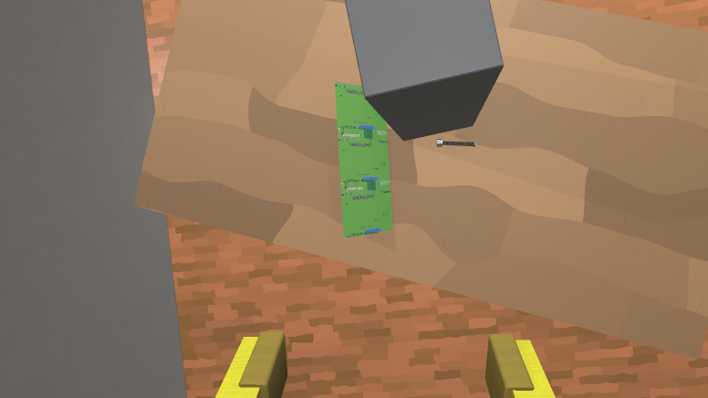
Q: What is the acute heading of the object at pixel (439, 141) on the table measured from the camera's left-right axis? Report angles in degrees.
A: 3
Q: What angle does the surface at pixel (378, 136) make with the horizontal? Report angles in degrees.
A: 53
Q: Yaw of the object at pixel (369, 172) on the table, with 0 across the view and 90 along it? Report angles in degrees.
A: 86
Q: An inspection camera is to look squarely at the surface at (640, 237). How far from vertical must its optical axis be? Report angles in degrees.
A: 0
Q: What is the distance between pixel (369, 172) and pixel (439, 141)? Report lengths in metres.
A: 0.08
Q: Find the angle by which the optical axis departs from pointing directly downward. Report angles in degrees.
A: 11
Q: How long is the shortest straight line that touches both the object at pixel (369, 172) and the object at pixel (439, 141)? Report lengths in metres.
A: 0.05
